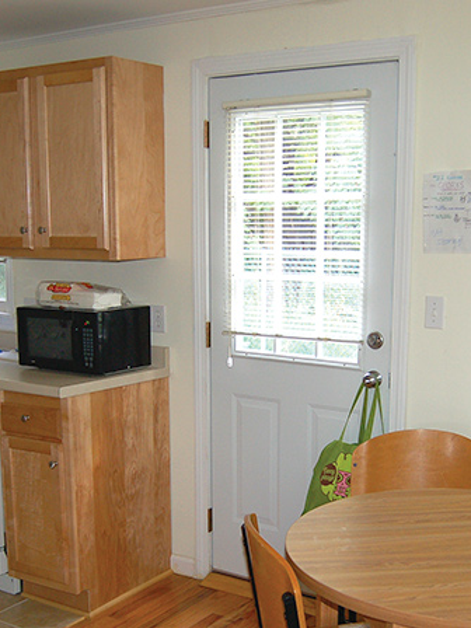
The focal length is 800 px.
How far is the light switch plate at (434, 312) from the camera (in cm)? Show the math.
Endpoints: (434, 295), (433, 329)
True span ≈ 12.5 cm
Apparent span = √((434 - 433)² + (329 - 295)²) = 34 px
Distance = focal length · true span / apparent span = 800 · 12.5 / 34 = 294.1 cm
